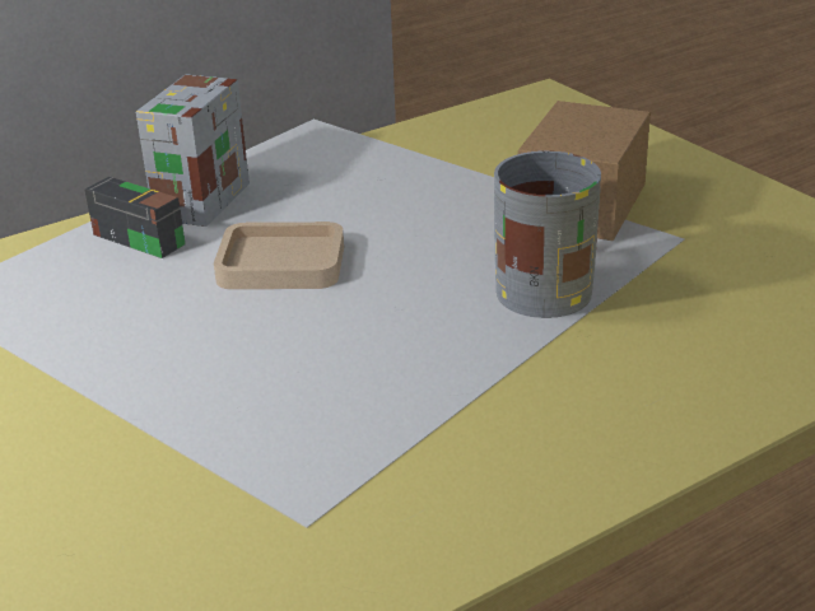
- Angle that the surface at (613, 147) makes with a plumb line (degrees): 90
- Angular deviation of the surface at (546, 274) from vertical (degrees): 1
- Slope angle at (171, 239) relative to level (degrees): 90
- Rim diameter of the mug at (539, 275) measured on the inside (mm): 70
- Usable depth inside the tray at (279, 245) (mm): 10
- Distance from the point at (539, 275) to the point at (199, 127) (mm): 313
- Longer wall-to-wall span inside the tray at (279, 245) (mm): 83
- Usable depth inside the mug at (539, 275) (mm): 91
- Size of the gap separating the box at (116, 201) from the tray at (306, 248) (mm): 36
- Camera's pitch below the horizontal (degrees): 32
